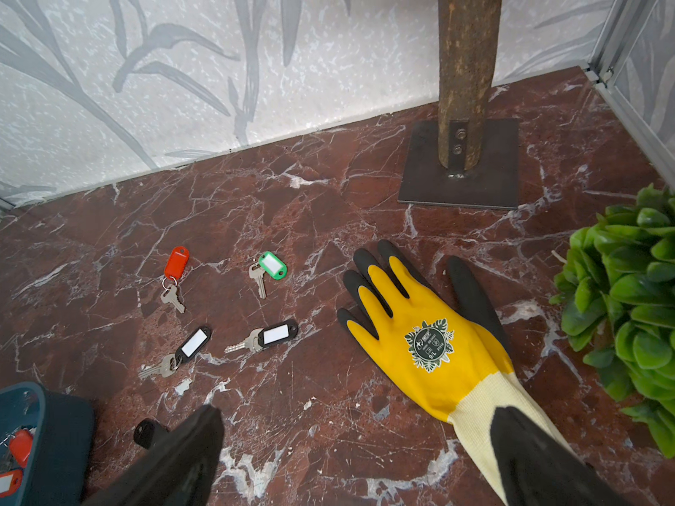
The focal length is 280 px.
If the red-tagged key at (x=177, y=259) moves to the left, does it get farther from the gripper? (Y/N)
Y
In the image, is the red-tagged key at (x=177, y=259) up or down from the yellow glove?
up
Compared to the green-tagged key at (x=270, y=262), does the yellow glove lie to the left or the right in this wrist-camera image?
right
